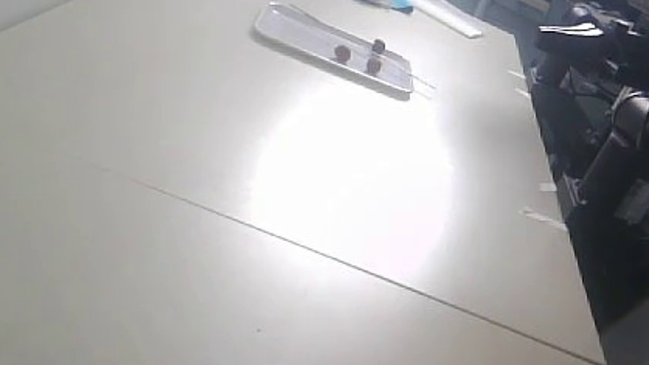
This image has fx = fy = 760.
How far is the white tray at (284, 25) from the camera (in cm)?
133.3
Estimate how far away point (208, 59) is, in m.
1.091
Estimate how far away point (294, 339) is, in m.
0.655
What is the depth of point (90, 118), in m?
0.815
